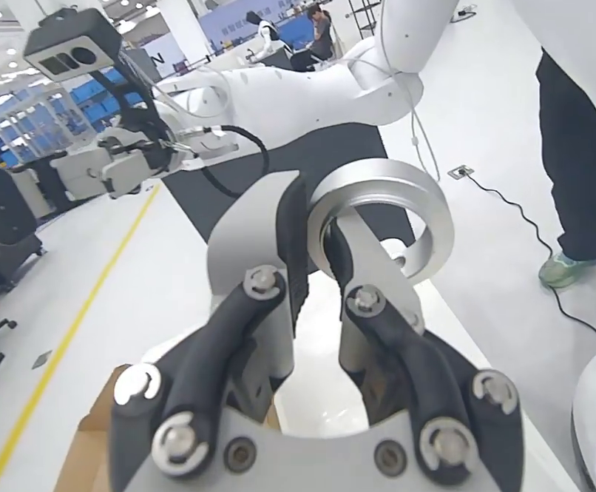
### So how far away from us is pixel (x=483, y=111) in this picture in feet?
8.4

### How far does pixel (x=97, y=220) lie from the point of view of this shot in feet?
15.8

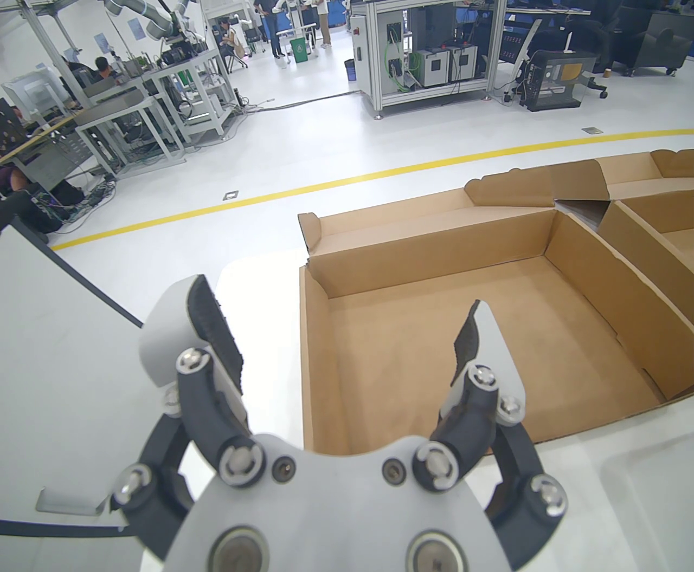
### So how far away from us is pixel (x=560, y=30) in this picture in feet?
6.6

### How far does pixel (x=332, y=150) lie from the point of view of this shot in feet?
7.8

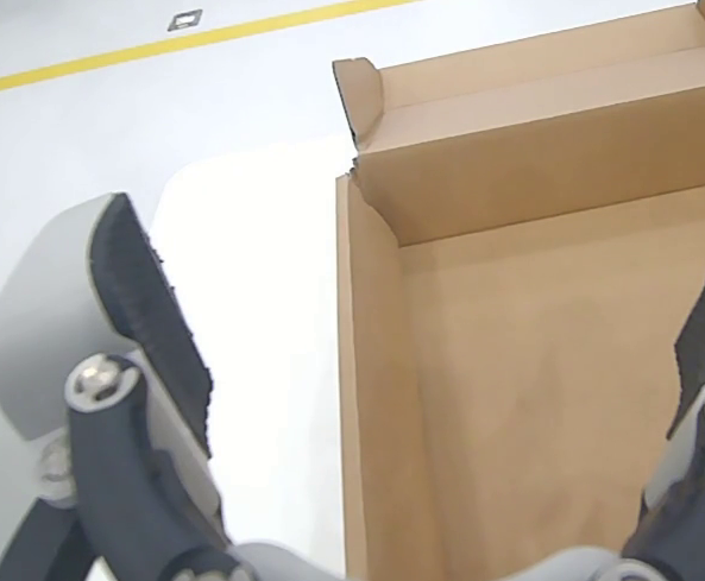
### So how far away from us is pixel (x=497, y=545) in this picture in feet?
0.8

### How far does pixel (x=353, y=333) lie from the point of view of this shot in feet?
0.8

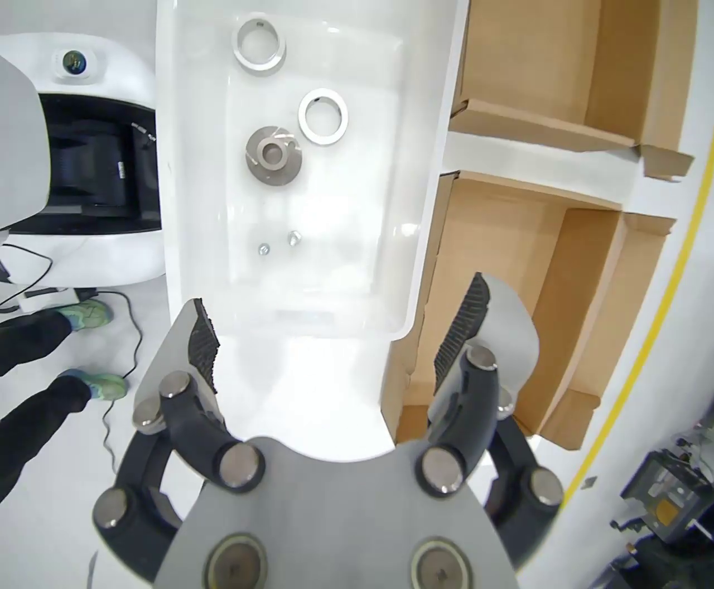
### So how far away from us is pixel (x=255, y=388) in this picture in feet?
1.2

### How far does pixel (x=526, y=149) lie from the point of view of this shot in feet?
1.0

